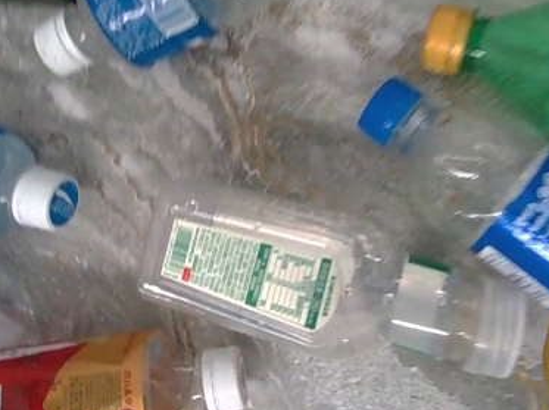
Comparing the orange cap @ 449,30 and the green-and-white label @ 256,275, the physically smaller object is the orange cap.
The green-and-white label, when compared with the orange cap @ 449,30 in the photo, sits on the left.
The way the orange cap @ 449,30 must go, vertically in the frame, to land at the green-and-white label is down.
